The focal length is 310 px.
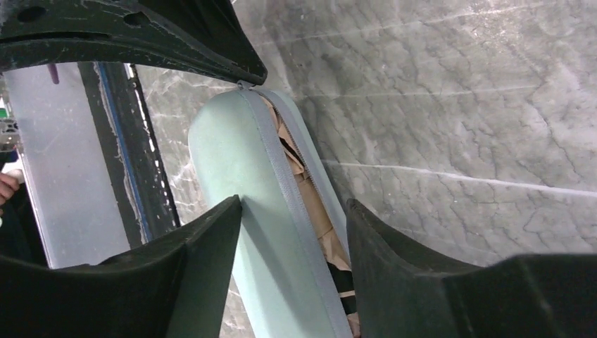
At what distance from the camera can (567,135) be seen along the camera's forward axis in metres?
0.12

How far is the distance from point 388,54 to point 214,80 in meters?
0.14

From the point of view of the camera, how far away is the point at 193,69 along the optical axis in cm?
15.6

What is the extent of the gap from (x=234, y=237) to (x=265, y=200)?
2.2 cm

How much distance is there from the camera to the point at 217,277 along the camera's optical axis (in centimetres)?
10.9

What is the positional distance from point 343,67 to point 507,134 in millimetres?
91

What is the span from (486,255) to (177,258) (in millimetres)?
140

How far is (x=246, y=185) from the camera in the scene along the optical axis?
14.9 cm

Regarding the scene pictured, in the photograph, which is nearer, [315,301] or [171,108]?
[315,301]

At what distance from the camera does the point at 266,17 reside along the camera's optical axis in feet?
0.67

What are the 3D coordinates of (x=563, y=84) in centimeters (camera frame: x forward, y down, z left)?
(12.1, -3.3, -10.4)

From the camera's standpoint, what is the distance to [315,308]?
0.14 m

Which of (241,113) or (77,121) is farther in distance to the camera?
(77,121)

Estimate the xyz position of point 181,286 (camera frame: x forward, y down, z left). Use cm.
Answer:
(7.8, 3.1, 3.2)

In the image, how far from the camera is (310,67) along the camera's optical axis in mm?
190

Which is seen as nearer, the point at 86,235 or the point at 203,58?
the point at 203,58

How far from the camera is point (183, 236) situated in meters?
0.09
